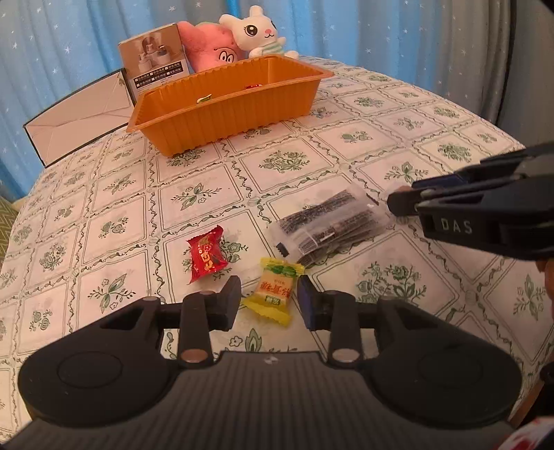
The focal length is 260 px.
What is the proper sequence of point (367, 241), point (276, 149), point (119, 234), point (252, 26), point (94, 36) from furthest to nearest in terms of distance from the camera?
1. point (94, 36)
2. point (252, 26)
3. point (276, 149)
4. point (119, 234)
5. point (367, 241)

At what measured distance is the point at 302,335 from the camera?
0.150 metres

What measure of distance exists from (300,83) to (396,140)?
14.3cm

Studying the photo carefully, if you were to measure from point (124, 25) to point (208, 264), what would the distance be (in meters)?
0.871

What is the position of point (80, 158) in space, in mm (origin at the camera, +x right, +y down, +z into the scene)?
(-386, -123, 412)

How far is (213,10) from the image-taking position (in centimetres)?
54.8

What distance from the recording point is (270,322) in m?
0.160

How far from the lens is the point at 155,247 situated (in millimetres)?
220

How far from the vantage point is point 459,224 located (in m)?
0.093

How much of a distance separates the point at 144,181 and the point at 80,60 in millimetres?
743

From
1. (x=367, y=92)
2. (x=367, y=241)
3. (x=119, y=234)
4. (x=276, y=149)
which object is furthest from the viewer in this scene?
(x=367, y=92)

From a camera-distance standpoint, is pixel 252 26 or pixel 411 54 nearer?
pixel 252 26

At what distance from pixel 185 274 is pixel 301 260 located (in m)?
0.092

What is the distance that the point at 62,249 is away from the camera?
23.6cm

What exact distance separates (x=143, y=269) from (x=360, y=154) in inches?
9.95

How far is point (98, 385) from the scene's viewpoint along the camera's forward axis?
0.134ft

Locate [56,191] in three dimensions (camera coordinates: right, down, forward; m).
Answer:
(-0.371, -0.048, 0.332)

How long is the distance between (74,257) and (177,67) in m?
0.449

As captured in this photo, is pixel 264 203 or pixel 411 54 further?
pixel 411 54

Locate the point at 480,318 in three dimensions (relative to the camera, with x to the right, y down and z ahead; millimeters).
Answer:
(148, 70, 127)

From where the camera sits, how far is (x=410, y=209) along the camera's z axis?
169mm

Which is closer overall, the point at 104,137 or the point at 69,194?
the point at 69,194

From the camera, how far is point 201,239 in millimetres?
196
